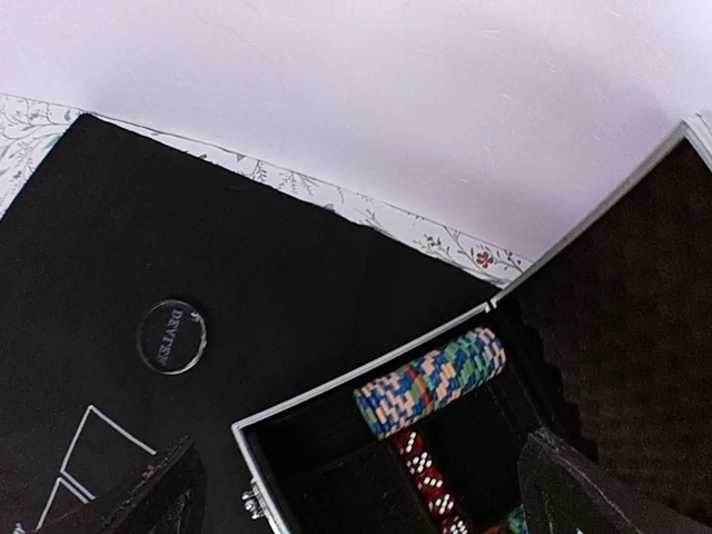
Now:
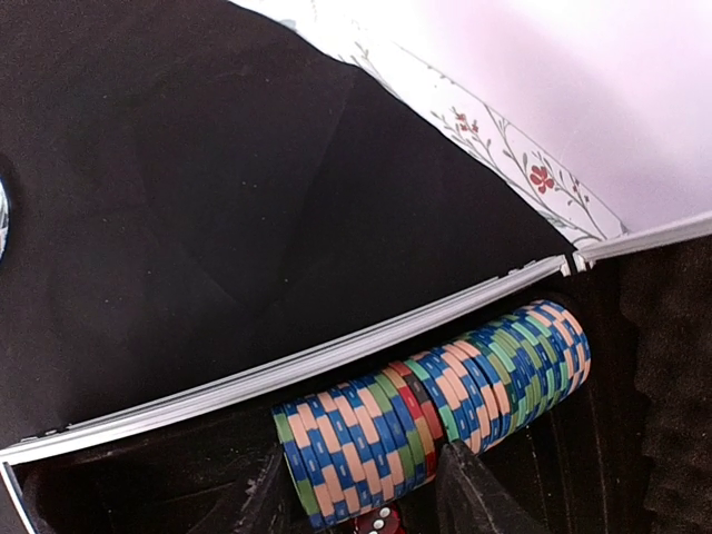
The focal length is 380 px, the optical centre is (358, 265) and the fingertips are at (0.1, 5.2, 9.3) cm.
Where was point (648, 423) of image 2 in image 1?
[561, 381]
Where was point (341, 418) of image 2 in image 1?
[383, 383]
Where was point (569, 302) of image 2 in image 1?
[491, 324]
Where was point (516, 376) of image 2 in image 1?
[457, 360]
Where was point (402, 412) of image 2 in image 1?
[408, 378]
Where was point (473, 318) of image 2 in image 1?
[440, 340]
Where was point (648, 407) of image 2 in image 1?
[559, 372]
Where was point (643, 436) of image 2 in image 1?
[563, 390]
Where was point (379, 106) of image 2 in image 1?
[385, 247]
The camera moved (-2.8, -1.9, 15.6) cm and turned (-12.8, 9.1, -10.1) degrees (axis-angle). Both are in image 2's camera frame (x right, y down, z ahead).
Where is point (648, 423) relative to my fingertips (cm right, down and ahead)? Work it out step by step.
In image 1: (561, 381)
Lens distortion: too large to triangulate
Depth ≈ 11.9 cm
Right of the camera ≈ 12.3 cm
Down from the camera ≈ 6.7 cm
From the fingertips = (right, down, depth) - fingertips = (12.3, 6.7, 11.9) - (0.1, 5.2, 9.3) = (12.2, 1.5, 2.6) cm
Between the fingers? no
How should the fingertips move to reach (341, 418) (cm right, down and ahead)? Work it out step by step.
In image 1: (383, 383)
Lens distortion: small
Corrected for the turn = (383, 383) rotated by (12.8, -9.1, 10.1) degrees = (310, 292)
Parallax in y = 292 - 418 = -126 px
Pixels from centre = 292 - 265 = 27 px
Depth = (focal length · move down - pixels from centre · move ahead) / parallax = (380 · (-1.9) - 27 · 15.6) / (-126) = (-722 - 421.2) / (-126) = -1143.2 / (-126) = 9.1 cm
Right of the camera ≈ -0.4 cm
Down from the camera ≈ 3.9 cm
From the fingertips = (right, down, depth) - fingertips = (-0.4, 3.9, 9.1) - (0.1, 5.2, 9.3) = (-0.5, -1.3, -0.2) cm
Between the fingers? maybe
